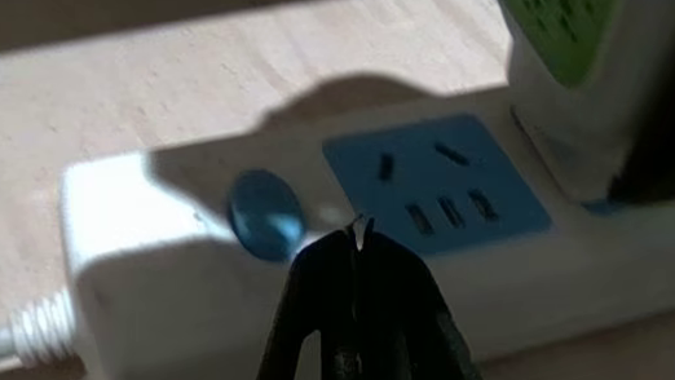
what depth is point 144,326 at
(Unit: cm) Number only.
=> 12.3
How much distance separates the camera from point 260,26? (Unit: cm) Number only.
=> 23.7
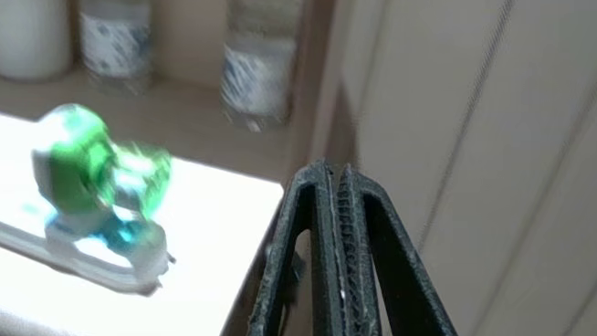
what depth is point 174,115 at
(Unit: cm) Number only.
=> 59.2
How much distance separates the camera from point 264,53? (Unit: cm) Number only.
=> 55.7
